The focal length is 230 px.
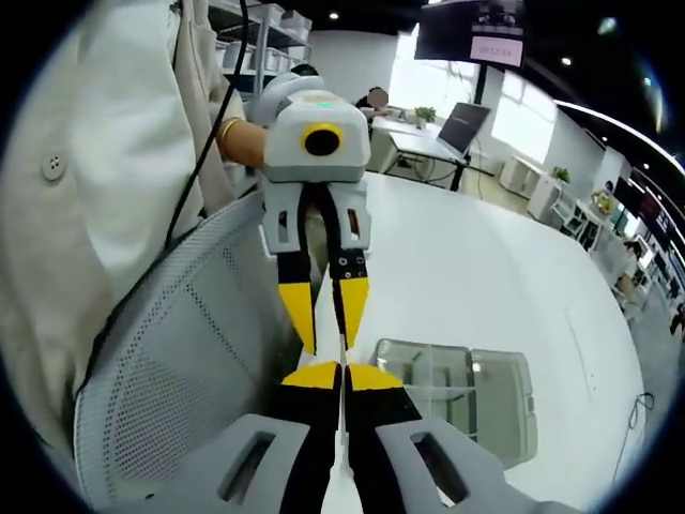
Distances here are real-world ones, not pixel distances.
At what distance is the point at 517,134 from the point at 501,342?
513.6 centimetres

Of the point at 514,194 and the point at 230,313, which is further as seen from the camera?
the point at 514,194

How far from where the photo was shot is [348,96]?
362.9 centimetres

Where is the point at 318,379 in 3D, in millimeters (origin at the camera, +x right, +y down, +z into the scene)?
(-10, 49, 85)

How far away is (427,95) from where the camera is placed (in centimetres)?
325.7

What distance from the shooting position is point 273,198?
160 mm

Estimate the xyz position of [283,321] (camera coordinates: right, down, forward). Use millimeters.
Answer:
(-81, 80, 288)

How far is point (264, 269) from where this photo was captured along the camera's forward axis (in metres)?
0.263

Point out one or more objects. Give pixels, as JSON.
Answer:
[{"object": "thin clear divider", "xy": [343, 353]}]

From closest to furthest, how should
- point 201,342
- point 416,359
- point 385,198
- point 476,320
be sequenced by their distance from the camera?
point 201,342 < point 416,359 < point 476,320 < point 385,198

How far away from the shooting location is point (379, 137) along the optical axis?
8.260 feet

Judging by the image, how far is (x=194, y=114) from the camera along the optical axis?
153 mm

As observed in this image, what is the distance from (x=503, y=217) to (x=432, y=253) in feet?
1.476

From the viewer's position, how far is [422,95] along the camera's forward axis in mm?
3287

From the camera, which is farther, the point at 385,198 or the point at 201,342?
the point at 385,198

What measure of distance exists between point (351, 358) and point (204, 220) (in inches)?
8.93

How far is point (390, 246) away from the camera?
43.2cm
